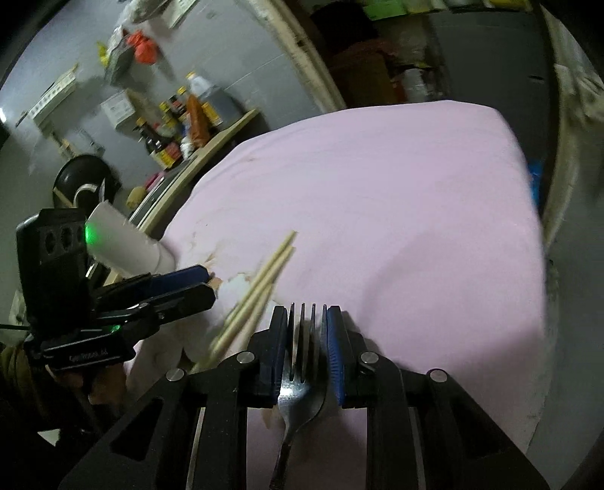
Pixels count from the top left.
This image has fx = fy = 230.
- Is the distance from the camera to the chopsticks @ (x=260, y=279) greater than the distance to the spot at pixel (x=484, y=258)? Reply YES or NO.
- YES
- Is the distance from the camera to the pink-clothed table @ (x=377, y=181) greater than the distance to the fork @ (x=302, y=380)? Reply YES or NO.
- YES
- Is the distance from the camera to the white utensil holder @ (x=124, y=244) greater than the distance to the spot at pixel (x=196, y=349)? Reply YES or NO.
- YES
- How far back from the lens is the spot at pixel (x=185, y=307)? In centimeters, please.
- 13.6 centimeters
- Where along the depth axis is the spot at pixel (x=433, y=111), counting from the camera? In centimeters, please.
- 19.1 centimeters
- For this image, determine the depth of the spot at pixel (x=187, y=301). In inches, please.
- 5.4 inches
